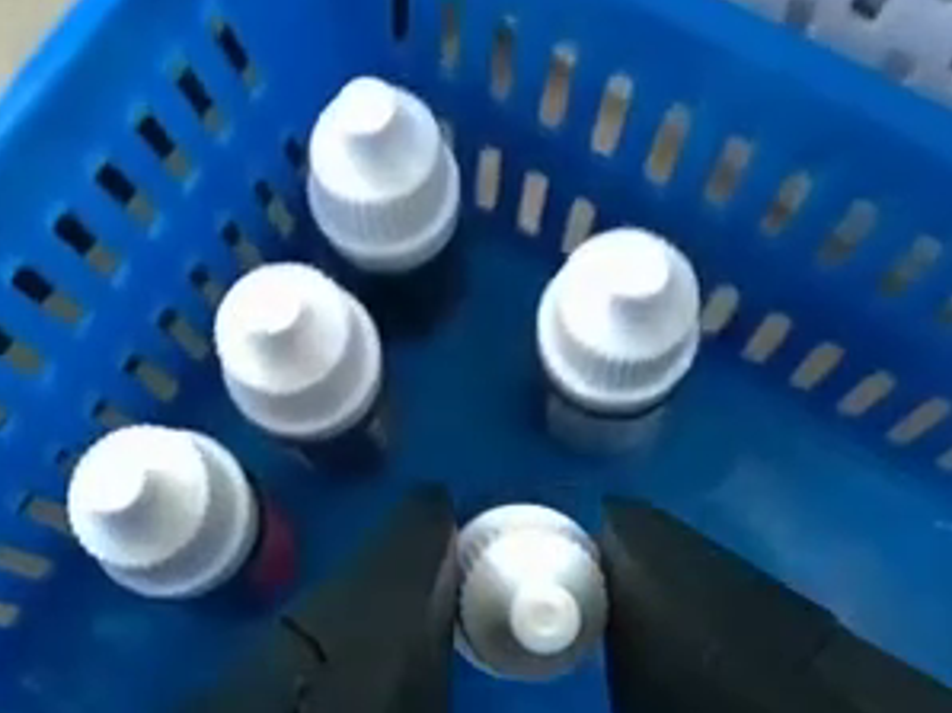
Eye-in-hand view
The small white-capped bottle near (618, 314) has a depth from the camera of 4.0 in.
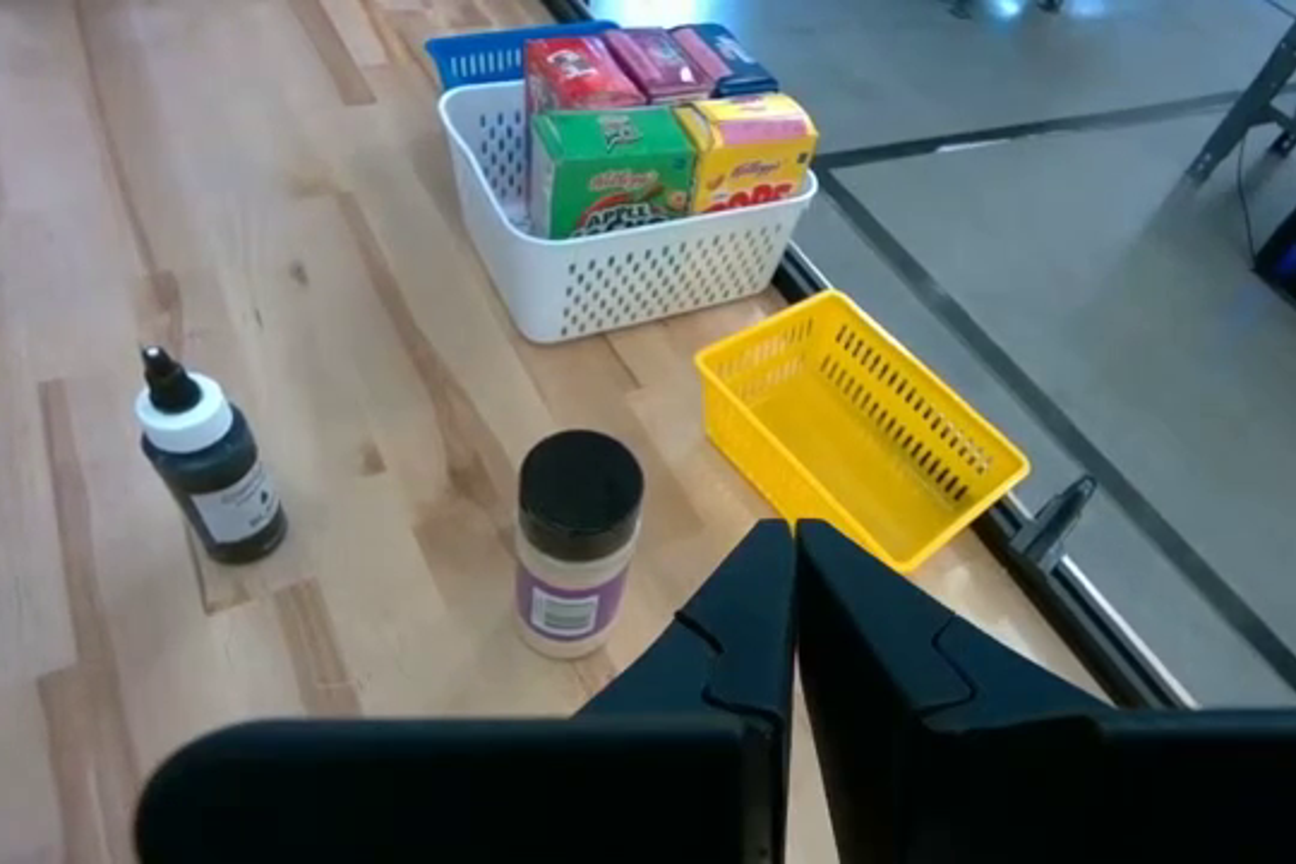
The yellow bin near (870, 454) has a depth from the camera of 17.9 in.
